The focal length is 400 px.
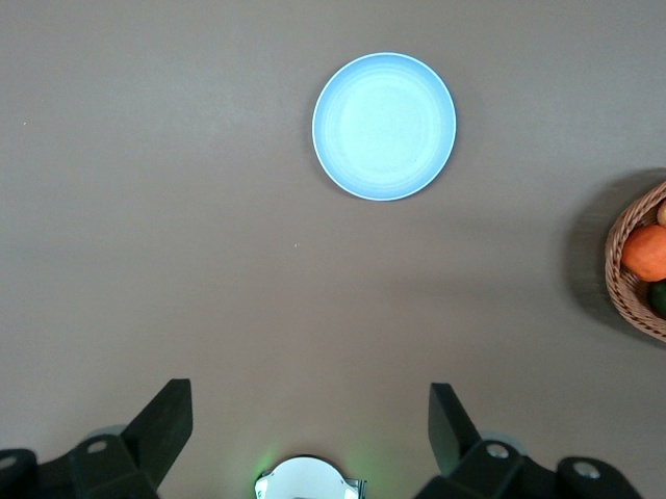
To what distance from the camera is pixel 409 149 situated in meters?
0.579

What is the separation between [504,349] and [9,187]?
835 millimetres

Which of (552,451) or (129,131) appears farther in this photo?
(552,451)

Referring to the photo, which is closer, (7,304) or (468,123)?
(468,123)

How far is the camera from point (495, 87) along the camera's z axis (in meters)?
0.560

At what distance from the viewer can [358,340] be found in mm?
666

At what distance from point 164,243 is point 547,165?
0.596m

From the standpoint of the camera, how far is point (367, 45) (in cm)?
55.7

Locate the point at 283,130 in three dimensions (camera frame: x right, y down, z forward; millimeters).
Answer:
(-77, -182, 591)

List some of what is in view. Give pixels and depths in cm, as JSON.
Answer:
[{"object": "orange", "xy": [645, 252], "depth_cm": 53.0}, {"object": "blue plate", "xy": [384, 126], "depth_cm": 57.4}]

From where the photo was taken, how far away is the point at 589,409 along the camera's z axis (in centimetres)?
67.3

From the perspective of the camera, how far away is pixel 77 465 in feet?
0.319

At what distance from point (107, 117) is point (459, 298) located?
607 millimetres

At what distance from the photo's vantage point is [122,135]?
23.87 inches

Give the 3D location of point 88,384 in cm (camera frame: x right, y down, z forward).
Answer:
(-44.4, 23.4, 71.7)

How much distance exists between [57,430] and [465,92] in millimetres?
915

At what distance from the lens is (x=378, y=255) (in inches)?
24.77

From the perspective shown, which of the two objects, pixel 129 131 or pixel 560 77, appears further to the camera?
pixel 129 131
